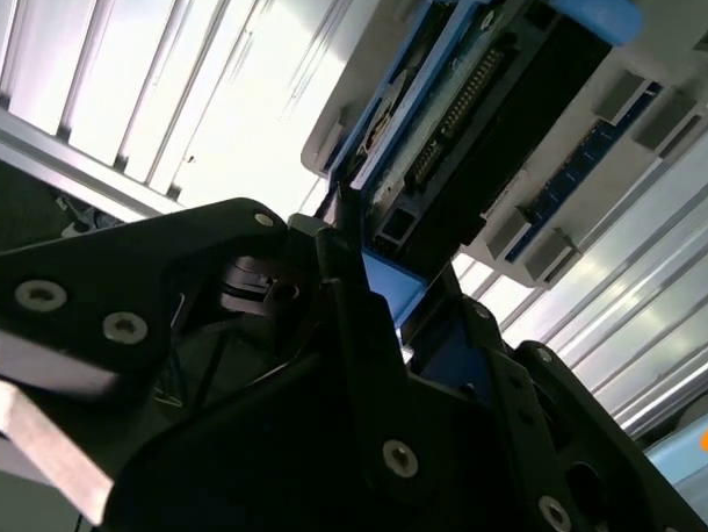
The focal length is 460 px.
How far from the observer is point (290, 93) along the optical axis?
0.295 m

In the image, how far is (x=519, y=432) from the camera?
84mm

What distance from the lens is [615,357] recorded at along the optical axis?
40.1cm

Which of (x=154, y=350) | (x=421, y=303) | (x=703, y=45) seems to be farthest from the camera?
(x=703, y=45)

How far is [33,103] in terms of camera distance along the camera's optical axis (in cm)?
30.0

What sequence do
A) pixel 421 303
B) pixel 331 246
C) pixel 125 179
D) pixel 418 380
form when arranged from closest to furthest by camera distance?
pixel 418 380
pixel 331 246
pixel 421 303
pixel 125 179

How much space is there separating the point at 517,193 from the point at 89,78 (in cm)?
29.1

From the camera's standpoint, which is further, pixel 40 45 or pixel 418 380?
pixel 40 45

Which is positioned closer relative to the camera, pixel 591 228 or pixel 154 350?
pixel 154 350

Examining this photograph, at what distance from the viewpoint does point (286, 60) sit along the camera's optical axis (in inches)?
11.22

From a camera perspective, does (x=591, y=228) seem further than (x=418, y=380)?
Yes

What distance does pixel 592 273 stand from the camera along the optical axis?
0.358m

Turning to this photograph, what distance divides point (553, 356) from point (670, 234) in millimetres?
286

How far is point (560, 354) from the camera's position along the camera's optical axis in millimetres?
400

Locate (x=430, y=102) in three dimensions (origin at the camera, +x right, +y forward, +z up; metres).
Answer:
(0.023, 0.138, 0.049)

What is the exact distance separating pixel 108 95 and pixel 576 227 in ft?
1.095

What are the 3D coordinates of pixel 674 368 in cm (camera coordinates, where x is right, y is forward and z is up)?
(28.7, 40.7, -9.2)

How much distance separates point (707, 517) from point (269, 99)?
0.573 metres

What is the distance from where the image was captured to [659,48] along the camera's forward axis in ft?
0.478

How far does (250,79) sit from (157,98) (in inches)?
2.50

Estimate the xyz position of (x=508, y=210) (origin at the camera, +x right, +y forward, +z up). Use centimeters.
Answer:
(10.8, 32.1, 3.9)

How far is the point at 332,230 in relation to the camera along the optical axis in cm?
12.3
